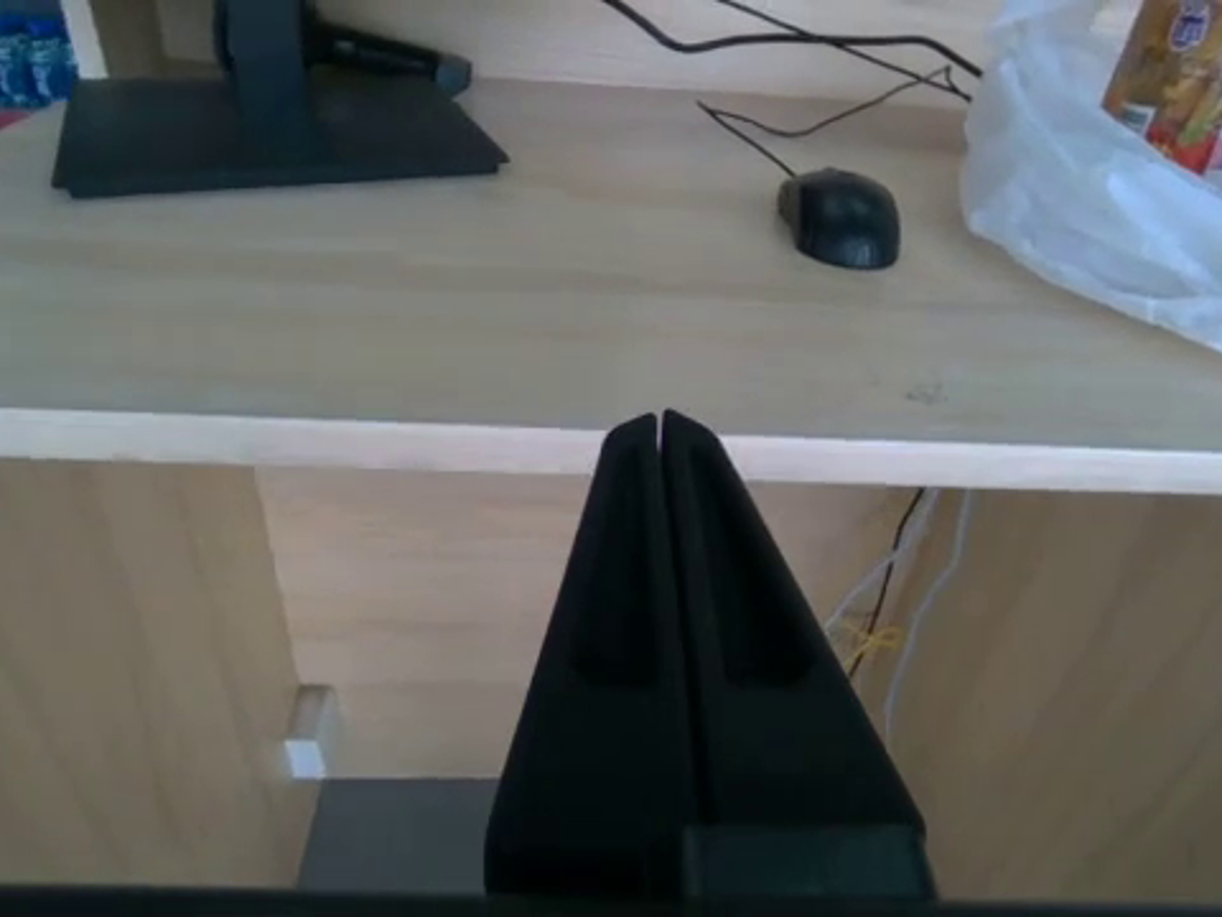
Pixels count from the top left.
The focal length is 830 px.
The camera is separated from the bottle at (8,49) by 108 centimeters.
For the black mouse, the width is 6 centimeters.
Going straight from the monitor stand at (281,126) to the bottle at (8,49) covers 92 centimeters.
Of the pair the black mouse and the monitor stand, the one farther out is the monitor stand.
